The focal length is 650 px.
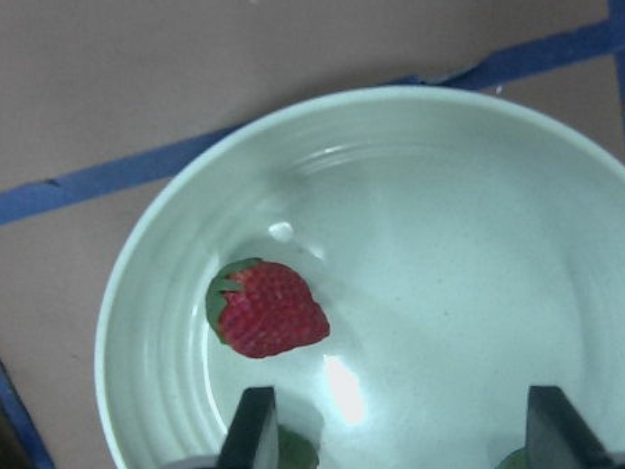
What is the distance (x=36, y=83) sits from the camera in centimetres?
20.8

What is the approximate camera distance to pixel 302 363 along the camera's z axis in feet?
0.733

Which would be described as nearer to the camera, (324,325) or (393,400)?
(324,325)

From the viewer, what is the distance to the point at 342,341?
0.220 metres

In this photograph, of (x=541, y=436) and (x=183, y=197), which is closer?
(x=541, y=436)

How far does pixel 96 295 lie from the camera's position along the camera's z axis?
0.749ft

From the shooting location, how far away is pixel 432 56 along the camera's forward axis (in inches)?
7.65

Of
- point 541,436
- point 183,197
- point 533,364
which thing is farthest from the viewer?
point 533,364

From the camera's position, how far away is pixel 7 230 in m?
0.223

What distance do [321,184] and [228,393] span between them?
8.3cm

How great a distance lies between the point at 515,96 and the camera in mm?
196

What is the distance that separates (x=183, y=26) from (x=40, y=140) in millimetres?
59

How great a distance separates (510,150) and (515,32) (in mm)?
37

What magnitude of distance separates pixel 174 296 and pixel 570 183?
0.128 metres

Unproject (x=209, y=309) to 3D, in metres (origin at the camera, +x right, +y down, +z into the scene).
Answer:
(-0.031, 0.023, 0.198)

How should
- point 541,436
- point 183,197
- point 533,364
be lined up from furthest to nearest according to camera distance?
point 533,364 > point 183,197 > point 541,436

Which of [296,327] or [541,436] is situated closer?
[541,436]

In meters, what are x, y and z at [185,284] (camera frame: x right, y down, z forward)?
(-0.041, 0.016, 0.212)

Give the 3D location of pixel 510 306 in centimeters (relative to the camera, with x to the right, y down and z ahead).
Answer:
(6.6, 2.4, 21.0)

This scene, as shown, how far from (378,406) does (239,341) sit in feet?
0.204

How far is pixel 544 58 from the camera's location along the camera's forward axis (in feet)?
0.628

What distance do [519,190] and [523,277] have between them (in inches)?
1.22

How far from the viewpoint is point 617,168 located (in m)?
0.173
